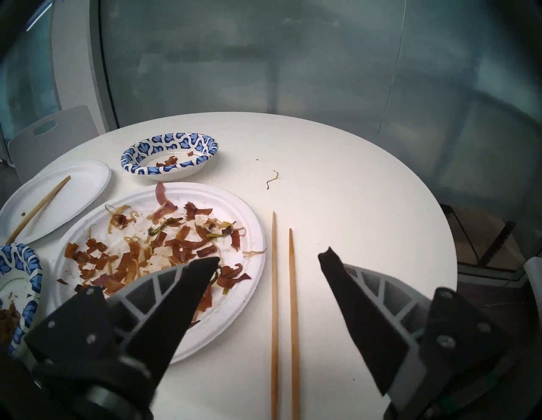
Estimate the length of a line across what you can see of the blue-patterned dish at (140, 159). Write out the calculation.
Actual size ≈ 17.0 cm
Edge pixels: (120, 162), (216, 152)
Size in the image = sqrt((216 - 120)^2 + (162 - 152)^2) = 97 px
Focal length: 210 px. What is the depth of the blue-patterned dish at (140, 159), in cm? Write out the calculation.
Distance from the camera = focal length * actual size / size in the image = 210 * 17.0 / 97 = 36.8 cm
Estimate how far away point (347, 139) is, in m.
0.569
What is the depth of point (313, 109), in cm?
79.7
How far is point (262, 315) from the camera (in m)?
0.184
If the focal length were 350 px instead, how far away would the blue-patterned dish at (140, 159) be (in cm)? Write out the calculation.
Distance from the camera = focal length * actual size / size in the image = 350 * 17.0 / 97 = 61.3 cm
